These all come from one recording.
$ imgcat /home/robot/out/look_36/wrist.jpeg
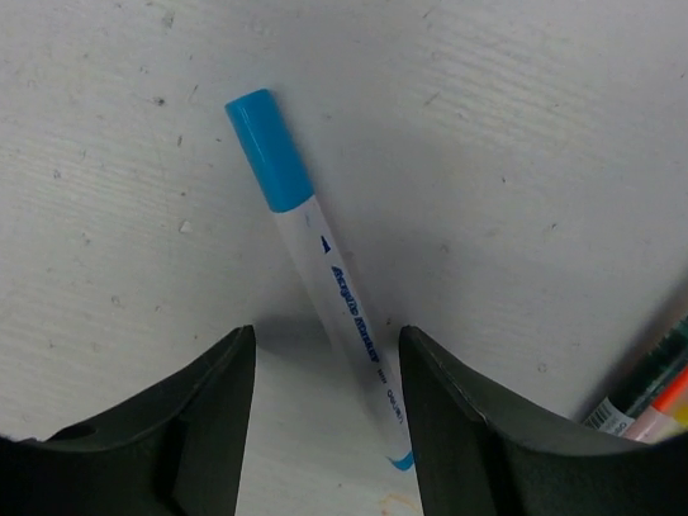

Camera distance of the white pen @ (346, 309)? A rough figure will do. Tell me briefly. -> 14 cm from the camera.
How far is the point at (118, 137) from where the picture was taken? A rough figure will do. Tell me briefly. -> It's 13 cm away.
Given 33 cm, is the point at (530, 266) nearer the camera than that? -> yes
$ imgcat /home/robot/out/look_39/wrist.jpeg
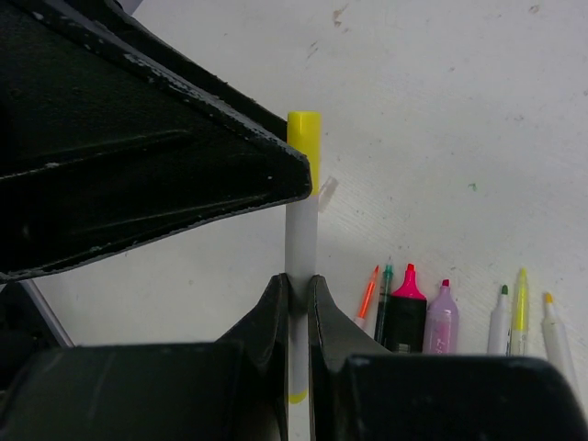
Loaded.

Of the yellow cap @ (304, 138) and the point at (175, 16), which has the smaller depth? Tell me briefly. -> Going with the yellow cap @ (304, 138).
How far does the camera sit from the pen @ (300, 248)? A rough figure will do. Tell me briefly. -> Maybe 14 cm.
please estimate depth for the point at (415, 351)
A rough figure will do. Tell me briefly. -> Somewhere near 27 cm.
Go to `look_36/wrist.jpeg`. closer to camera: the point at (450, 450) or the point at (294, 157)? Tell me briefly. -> Pretty sure it's the point at (450, 450).
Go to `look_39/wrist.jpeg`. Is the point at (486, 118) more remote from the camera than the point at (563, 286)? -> yes
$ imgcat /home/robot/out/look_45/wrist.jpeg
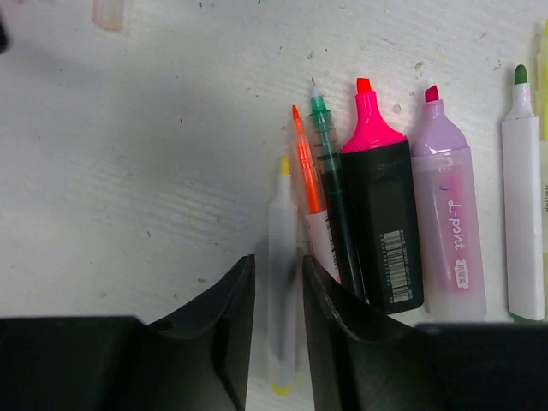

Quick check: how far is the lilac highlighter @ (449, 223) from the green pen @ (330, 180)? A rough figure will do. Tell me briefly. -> That's roughly 5 cm.
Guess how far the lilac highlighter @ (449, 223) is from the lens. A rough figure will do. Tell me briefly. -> The lilac highlighter @ (449, 223) sits about 13 cm away.
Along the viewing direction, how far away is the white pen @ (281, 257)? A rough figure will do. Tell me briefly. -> Maybe 15 cm.
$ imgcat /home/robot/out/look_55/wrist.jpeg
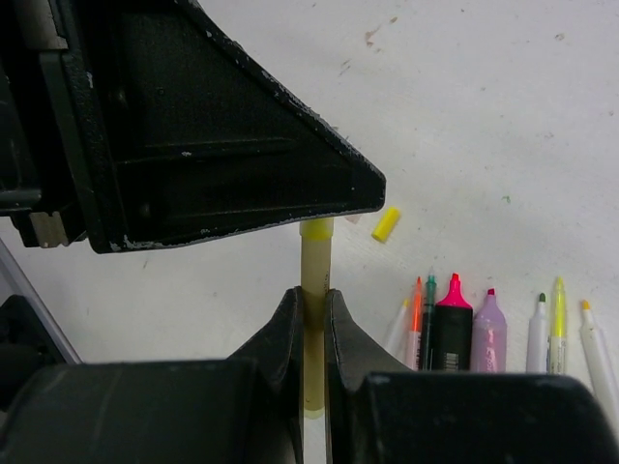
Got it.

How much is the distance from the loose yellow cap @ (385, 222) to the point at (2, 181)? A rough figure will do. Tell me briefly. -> Around 28 cm.
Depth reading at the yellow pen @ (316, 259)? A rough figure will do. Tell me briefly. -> Depth: 14 cm.
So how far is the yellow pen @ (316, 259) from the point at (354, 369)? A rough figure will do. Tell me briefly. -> Roughly 7 cm in a straight line.
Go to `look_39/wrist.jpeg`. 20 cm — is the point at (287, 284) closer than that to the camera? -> yes
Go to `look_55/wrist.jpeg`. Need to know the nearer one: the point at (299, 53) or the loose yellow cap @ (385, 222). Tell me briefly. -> The closer one is the loose yellow cap @ (385, 222).
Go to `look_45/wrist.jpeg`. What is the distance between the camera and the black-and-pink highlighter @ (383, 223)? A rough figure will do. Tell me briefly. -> Around 14 cm.
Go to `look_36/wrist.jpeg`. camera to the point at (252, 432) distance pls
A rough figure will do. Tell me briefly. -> The point at (252, 432) sits about 17 cm away.
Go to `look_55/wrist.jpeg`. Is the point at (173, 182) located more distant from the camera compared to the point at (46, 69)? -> yes
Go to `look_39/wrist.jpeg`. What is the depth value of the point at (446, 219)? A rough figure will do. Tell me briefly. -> Somewhere near 29 cm.
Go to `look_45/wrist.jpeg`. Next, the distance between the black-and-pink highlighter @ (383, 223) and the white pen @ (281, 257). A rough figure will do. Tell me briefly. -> roughly 5 cm
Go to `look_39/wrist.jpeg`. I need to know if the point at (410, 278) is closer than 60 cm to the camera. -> yes
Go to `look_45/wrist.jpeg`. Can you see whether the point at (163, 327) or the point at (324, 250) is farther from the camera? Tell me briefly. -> The point at (324, 250) is the more distant one.
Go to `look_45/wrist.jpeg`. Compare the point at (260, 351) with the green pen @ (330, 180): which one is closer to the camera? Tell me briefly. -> The green pen @ (330, 180).
